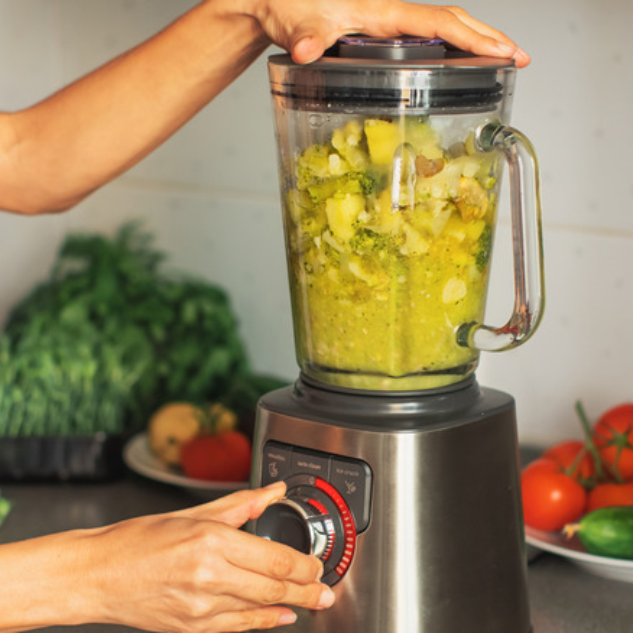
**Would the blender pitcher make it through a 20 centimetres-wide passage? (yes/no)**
yes

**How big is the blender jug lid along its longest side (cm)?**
~15.0 centimetres

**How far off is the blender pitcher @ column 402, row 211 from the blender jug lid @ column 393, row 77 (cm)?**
~8.6 centimetres

